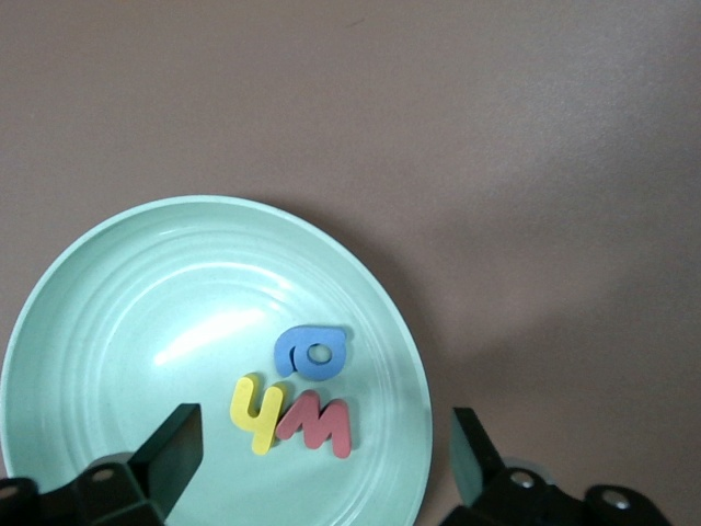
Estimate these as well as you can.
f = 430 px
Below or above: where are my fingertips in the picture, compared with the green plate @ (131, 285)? Below.
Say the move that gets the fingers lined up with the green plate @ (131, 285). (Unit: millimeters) left by 100, up by 49
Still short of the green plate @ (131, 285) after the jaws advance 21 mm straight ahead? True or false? True.
